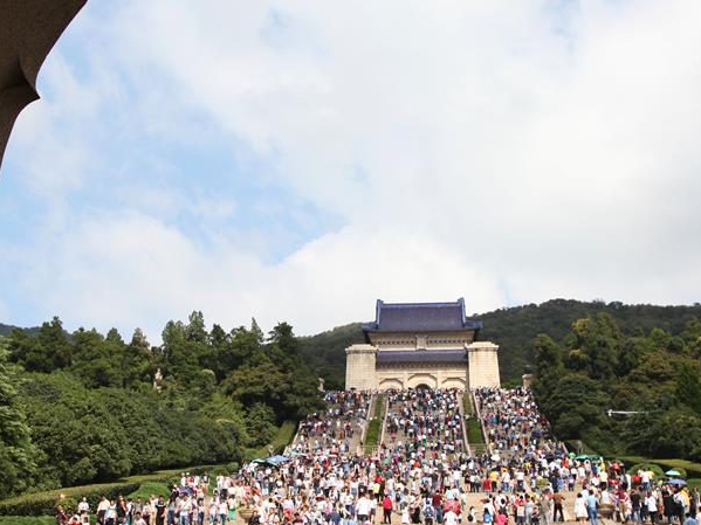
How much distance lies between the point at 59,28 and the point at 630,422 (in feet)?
142

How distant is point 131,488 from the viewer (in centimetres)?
3221

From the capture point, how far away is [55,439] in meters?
30.3

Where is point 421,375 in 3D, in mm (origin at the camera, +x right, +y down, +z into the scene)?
(6527, 10294, 75384)

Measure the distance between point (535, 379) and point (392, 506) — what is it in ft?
142

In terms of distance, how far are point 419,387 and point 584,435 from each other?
28.9 metres

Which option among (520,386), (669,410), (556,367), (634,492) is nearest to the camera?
(634,492)

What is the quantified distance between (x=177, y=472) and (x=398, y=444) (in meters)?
15.3

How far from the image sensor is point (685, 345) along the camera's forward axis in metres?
67.7

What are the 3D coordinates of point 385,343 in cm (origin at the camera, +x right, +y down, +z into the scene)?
(342, 773, 7979)

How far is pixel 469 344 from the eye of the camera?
7633 cm

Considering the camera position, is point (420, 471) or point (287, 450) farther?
point (287, 450)

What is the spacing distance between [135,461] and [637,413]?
25192 mm

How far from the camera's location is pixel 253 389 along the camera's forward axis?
187 feet

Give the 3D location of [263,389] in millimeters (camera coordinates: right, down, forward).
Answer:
(-5782, 8595, 56921)

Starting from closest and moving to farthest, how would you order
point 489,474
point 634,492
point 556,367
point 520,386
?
1. point 634,492
2. point 489,474
3. point 556,367
4. point 520,386

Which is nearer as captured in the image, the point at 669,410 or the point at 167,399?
the point at 669,410

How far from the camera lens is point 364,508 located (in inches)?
805

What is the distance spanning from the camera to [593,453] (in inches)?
1741

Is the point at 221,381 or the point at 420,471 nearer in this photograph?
the point at 420,471

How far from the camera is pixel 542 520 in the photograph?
21.0m

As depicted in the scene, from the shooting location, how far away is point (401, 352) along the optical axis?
77.4 meters

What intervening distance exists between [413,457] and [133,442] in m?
13.2
